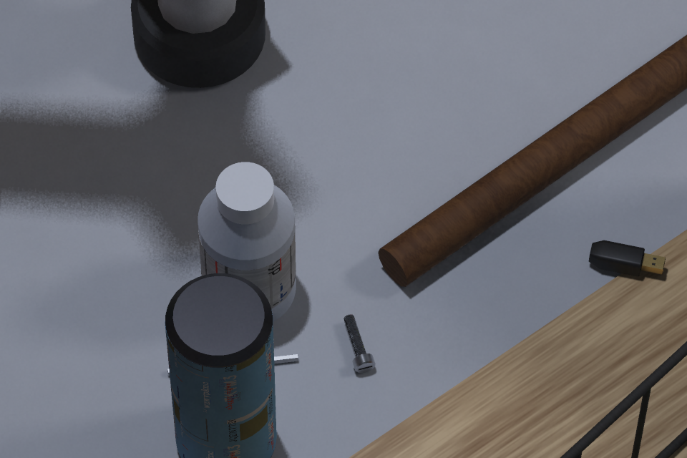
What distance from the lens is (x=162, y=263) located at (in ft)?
5.50

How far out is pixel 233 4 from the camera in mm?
1715

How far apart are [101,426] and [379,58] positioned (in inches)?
11.00

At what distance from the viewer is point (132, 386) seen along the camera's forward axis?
1.64 metres

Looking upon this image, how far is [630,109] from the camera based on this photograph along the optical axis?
170.4cm

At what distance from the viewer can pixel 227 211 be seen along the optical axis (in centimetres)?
157.9

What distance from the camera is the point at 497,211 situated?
1673mm

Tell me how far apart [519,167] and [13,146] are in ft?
0.93

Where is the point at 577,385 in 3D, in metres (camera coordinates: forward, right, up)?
(1.637, 0.125, -0.083)

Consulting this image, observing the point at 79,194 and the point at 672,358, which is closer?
the point at 672,358

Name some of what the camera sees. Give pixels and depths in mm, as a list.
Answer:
- plug (624,258): 1664 mm
- bottle (250,233): 1588 mm

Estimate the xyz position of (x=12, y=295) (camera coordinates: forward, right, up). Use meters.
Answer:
(1.666, -0.180, -0.036)

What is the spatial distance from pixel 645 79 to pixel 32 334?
36.9cm

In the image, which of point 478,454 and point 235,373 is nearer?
point 235,373

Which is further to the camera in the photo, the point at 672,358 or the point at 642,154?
the point at 642,154

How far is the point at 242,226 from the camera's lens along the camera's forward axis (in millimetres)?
1586

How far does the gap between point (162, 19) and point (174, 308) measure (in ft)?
0.86

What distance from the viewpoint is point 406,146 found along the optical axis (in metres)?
1.72
